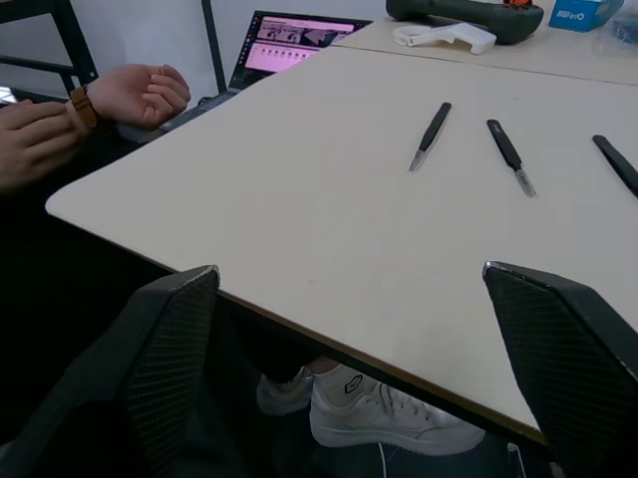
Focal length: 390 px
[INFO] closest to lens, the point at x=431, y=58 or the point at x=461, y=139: the point at x=461, y=139
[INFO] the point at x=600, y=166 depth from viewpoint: 0.25 m
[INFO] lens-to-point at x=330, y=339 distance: 0.17 m
